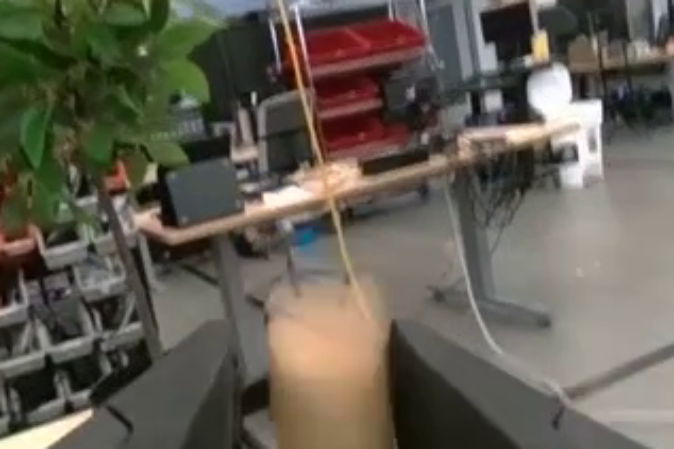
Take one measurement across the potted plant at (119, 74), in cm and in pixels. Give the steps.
Physical size ≈ 17.1 cm
Edges: (6, 185), (194, 2)
Apparent size = √((194 − 6)² + (185 − 2)²) = 262 px
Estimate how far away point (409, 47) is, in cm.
491.1
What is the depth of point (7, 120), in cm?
41.6
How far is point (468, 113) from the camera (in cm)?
512.5
